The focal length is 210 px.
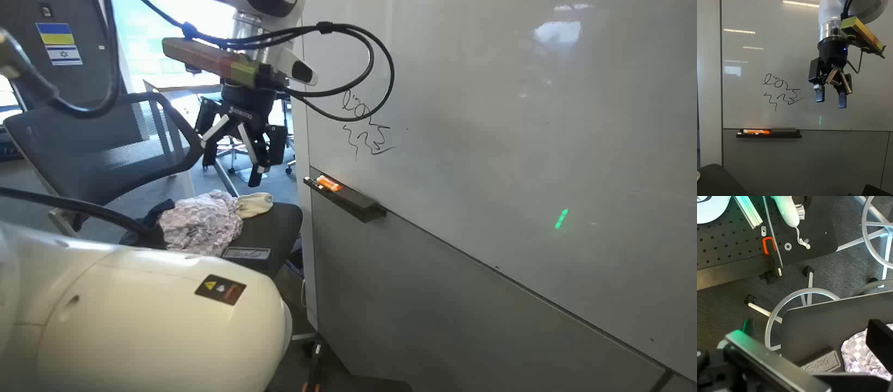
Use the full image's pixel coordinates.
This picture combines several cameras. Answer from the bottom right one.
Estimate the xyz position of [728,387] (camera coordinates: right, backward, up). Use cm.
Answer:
(-3.5, -10.7, -4.9)

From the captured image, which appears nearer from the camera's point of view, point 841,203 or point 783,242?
point 783,242

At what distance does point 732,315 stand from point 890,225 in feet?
3.52

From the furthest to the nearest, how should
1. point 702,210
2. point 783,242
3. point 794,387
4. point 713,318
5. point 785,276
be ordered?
point 785,276 → point 713,318 → point 783,242 → point 702,210 → point 794,387

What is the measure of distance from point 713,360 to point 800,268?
4.369 ft

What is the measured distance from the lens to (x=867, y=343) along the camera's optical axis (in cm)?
16.9

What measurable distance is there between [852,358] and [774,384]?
0.54m

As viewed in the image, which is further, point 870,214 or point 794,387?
point 870,214

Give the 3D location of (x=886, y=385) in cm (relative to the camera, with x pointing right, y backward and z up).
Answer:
(3.7, -9.2, -3.8)

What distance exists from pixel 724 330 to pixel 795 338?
0.83m

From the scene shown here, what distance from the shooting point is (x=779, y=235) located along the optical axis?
0.54 meters

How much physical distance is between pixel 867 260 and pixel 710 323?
3.815ft

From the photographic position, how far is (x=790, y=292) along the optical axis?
1.41m

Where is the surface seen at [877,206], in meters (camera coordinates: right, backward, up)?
(0.569, -1.557, 0.610)

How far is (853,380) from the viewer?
0.306ft

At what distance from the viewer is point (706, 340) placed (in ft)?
3.99

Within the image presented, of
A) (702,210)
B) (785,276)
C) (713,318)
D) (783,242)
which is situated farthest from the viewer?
(785,276)

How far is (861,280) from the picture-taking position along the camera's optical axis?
1.58m

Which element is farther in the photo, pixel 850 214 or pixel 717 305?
pixel 850 214

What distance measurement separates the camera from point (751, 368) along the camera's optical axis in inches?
3.54

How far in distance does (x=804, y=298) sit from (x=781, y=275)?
2.611 feet

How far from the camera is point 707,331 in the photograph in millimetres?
1222

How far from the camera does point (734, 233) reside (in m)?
0.51
